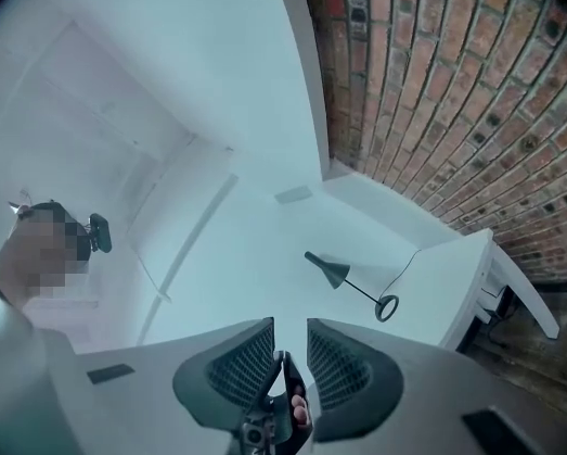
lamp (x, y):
(334, 272)
